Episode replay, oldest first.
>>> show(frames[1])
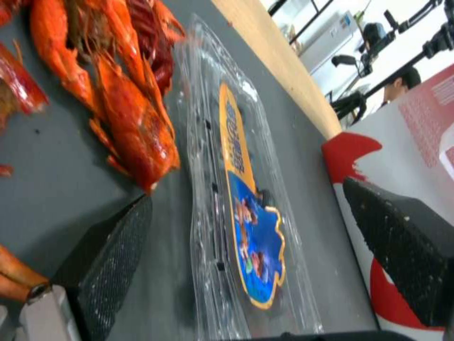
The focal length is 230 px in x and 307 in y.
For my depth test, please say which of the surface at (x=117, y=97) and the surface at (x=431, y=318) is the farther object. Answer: surface at (x=117, y=97)
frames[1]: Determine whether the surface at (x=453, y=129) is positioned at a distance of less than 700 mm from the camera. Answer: yes
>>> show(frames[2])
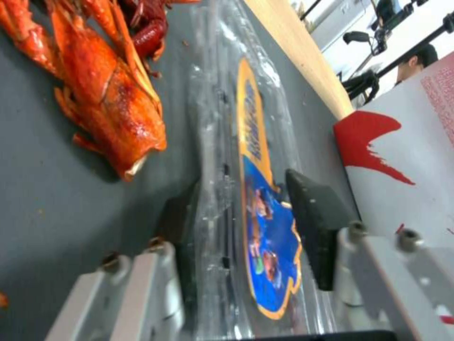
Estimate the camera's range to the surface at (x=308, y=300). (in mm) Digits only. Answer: 187
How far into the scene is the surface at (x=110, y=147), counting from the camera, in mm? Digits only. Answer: 94
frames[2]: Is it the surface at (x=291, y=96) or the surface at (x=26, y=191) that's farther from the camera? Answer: surface at (x=291, y=96)
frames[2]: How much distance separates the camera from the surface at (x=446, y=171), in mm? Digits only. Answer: 308
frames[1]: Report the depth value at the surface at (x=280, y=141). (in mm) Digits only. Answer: 323
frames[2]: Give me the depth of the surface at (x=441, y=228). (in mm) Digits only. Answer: 308
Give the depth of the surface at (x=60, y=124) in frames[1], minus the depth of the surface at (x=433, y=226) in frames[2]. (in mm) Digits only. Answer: -204
